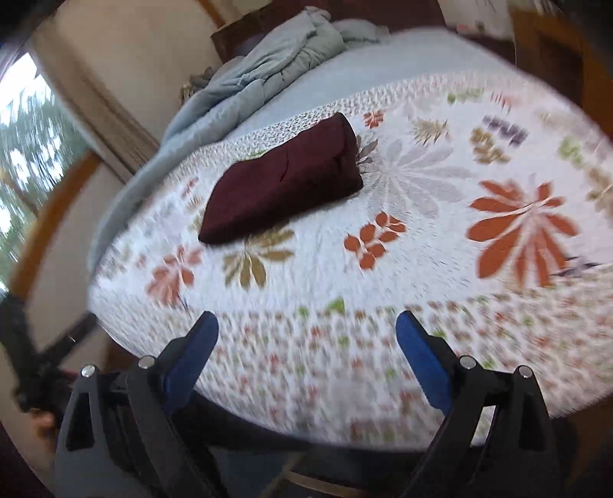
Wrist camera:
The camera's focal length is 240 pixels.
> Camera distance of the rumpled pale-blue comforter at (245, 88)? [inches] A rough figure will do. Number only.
31
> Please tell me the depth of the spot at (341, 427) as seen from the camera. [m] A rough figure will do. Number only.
0.17
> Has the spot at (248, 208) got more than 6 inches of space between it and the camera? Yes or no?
yes
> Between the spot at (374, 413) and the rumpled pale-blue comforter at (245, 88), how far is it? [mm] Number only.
1093
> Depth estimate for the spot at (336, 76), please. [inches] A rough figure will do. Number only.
27
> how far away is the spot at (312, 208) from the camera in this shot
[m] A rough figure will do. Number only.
0.33
